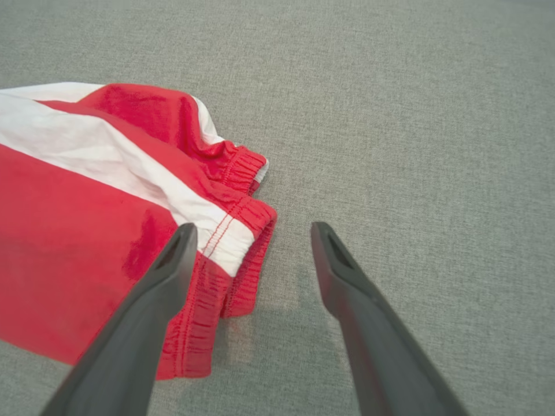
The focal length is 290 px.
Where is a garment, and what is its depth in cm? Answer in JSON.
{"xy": [16, 219], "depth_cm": 15.4}
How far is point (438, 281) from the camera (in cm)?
17.3
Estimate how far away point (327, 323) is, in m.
0.17
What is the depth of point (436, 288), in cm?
17.2
